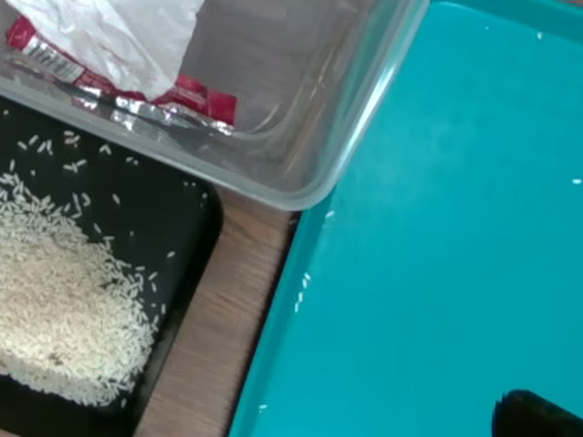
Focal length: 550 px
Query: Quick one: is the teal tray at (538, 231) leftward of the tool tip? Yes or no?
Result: No
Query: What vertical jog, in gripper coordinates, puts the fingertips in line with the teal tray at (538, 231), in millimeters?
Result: 84 mm down
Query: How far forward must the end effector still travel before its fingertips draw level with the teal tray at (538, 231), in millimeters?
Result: 230 mm
